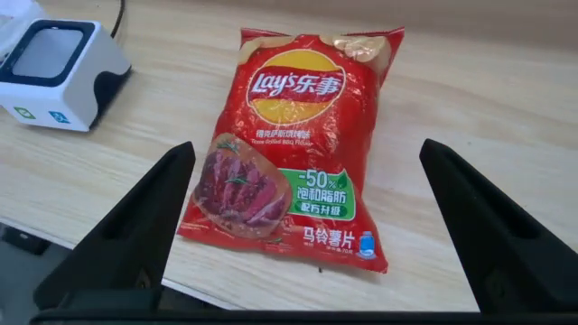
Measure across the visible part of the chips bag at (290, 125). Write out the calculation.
Physical span ≈ 20.5 cm
Opposite edges: (282, 255), (297, 35)
Apparent span = √((297 − 282)² + (255 − 35)²) = 221 px
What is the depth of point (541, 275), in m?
0.066
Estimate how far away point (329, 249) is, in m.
0.235
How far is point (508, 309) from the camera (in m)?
0.074
